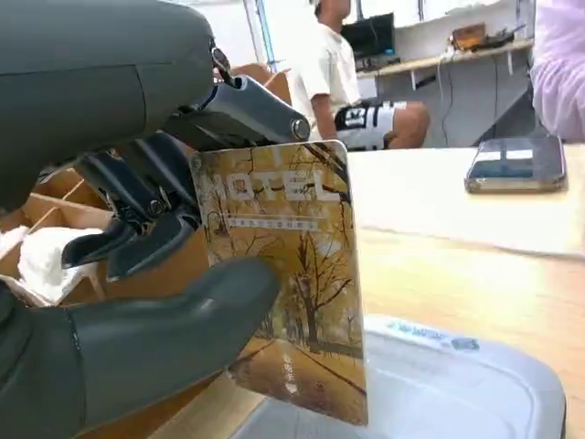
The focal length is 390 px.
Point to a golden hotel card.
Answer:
(290, 274)

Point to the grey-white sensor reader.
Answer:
(446, 385)

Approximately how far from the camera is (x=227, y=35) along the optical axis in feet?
1.67

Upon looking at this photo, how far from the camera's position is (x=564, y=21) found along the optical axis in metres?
0.50

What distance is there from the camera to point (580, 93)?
1.529ft

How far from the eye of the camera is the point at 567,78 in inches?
19.11

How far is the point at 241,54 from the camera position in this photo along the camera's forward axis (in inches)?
20.85

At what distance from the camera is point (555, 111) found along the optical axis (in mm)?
511
